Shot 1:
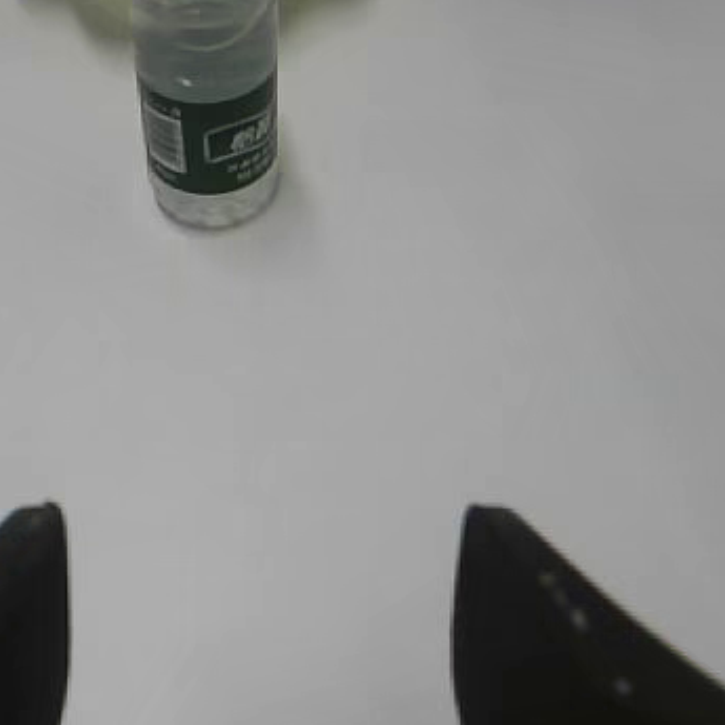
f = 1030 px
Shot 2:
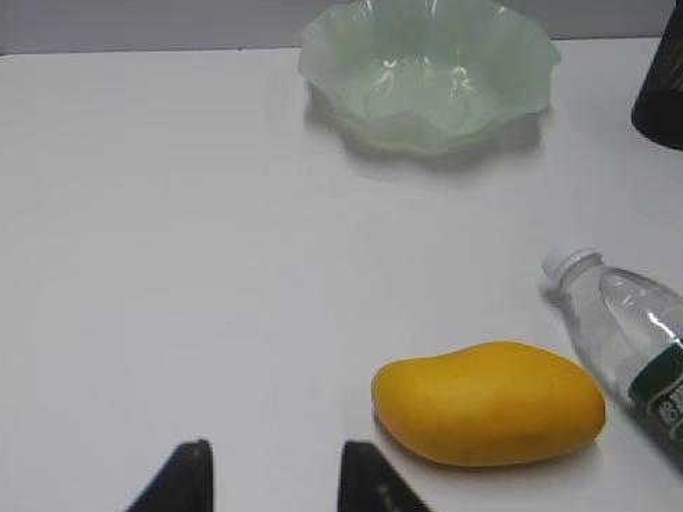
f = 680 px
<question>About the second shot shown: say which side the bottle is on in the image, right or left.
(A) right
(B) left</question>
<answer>(A)</answer>
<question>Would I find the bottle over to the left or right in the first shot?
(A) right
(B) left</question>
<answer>(B)</answer>
